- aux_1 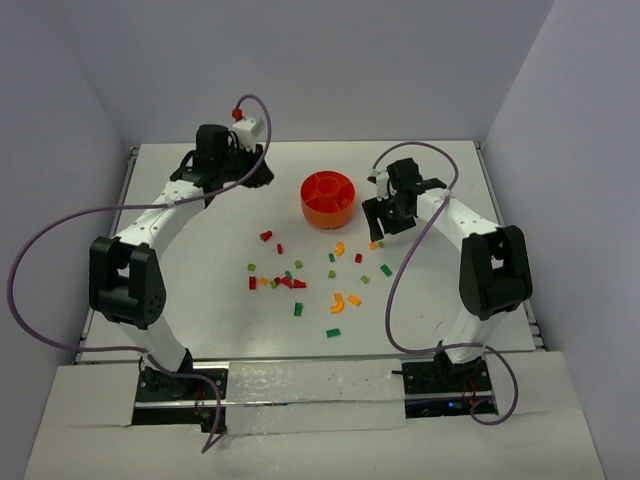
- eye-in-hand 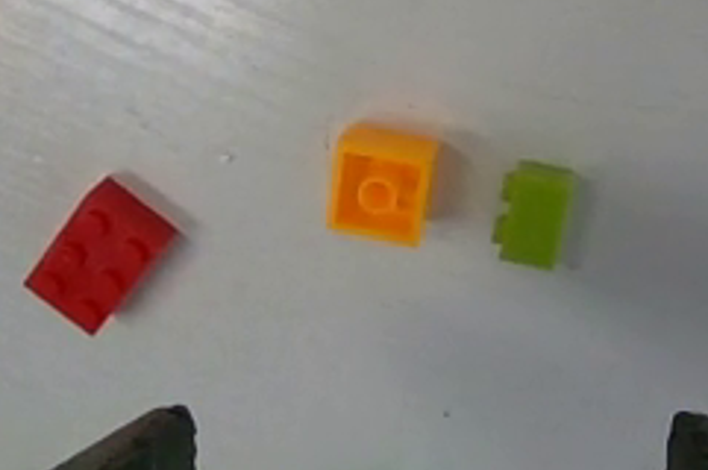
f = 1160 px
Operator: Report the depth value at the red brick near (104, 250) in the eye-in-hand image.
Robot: About 20.4 centimeters.
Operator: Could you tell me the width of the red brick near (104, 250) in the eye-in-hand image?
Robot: I'd put it at 1.7 centimeters.
